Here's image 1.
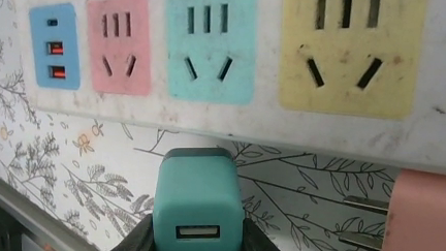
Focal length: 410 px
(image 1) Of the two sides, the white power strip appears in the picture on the right.
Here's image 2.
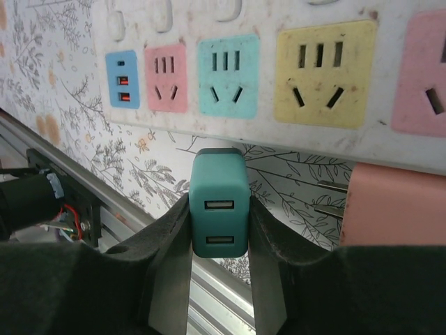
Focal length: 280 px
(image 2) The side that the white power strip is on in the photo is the right.
